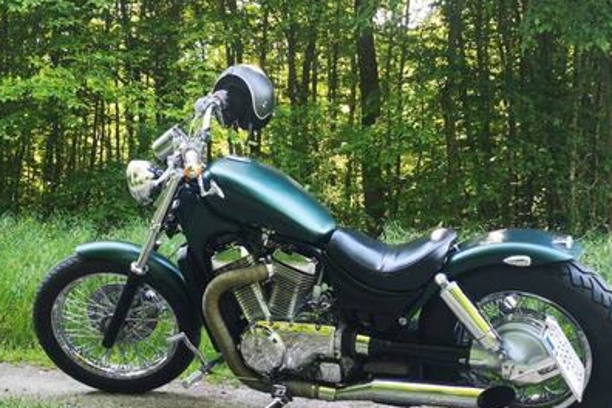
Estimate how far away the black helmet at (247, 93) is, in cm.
366.0
